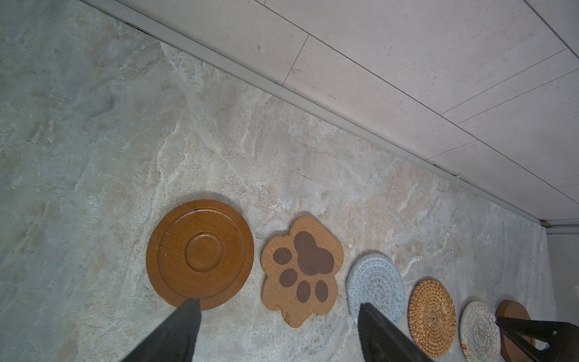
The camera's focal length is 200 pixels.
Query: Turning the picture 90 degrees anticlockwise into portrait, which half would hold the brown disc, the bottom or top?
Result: bottom
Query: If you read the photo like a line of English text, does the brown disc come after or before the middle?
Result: before
